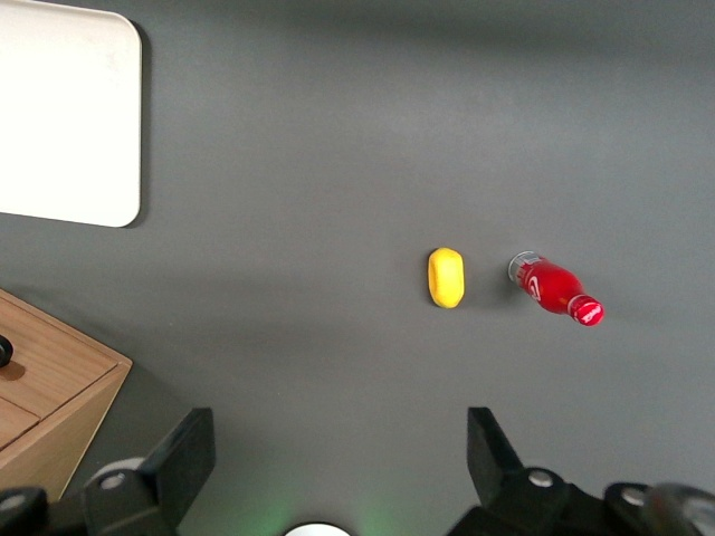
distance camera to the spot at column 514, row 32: 53.0 cm.
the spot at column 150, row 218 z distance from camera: 58.5 cm.
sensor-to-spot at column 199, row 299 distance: 61.1 cm.
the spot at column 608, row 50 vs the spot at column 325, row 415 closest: The spot at column 608, row 50.
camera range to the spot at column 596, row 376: 63.3 cm.
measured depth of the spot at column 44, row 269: 60.2 cm.
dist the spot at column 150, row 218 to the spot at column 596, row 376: 67.8 cm.
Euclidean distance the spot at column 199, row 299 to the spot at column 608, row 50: 63.1 cm.
